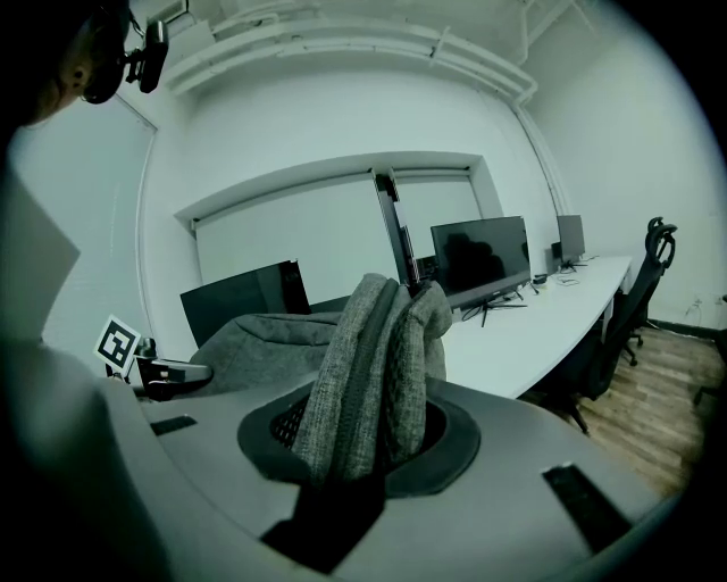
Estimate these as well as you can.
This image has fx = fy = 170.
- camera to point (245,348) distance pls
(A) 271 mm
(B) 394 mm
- A
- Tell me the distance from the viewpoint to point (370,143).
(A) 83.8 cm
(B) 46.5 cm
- A
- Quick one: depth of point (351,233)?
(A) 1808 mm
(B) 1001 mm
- B
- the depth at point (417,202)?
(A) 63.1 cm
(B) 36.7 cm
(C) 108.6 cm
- C
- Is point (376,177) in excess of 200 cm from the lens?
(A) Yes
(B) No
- B
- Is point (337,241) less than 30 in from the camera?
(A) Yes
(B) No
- B
